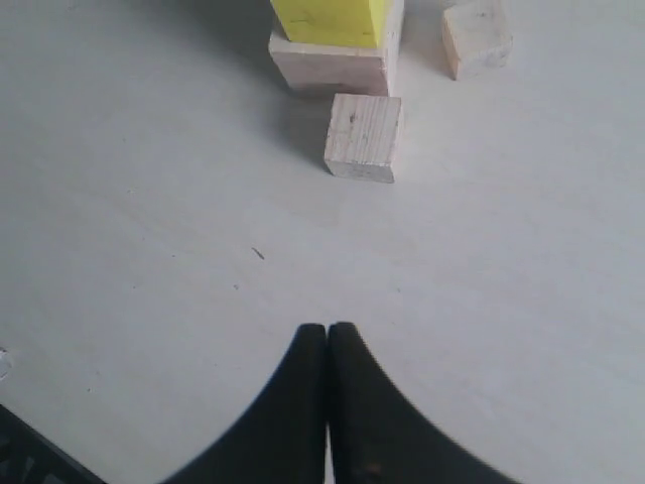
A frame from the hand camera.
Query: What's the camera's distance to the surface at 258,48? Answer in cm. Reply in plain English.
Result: In this image, the depth of the surface at 258,48 is roughly 43.4 cm.
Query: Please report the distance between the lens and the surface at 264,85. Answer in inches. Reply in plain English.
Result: The surface at 264,85 has a depth from the camera of 16.9 in.
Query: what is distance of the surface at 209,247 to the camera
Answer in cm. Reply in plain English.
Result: The surface at 209,247 is at a depth of 41.6 cm.
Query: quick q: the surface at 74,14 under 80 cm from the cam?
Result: yes
